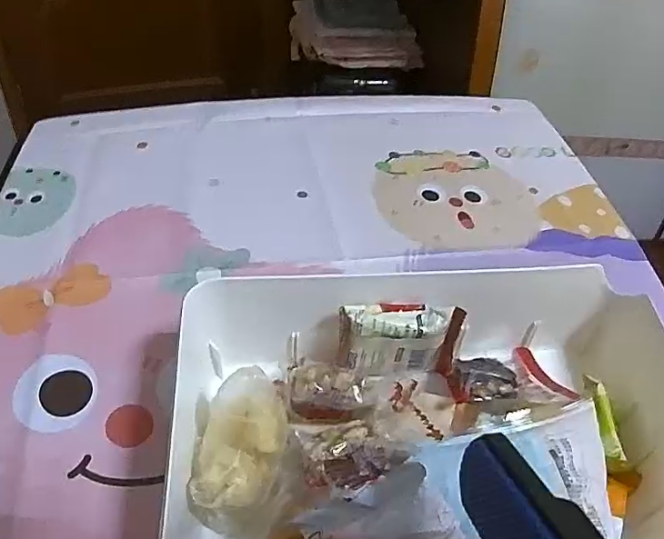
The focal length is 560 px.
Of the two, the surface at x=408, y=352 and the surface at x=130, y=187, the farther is the surface at x=130, y=187.
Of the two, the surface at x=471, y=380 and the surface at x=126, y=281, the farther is the surface at x=126, y=281.
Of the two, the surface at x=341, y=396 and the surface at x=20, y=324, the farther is the surface at x=20, y=324.
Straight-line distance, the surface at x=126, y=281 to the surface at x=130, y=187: 5.2 inches.
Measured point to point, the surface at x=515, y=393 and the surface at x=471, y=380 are 1.2 inches apart.
